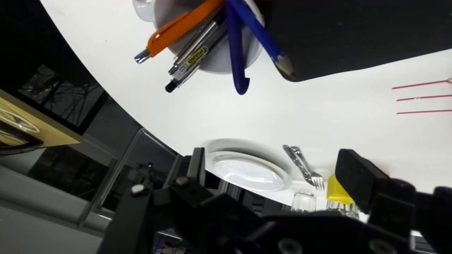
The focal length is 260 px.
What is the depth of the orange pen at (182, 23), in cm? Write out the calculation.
Physical span ≈ 1.3 cm
Opposite edges: (178, 17), (188, 31)
Apparent span = √((188 - 178)² + (31 - 17)²) = 17 px
Depth = focal length × physical span / apparent span = 260 × 1.3 / 17 = 19.9 cm
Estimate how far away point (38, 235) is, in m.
2.842
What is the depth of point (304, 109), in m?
0.407
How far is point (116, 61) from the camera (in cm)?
44.7
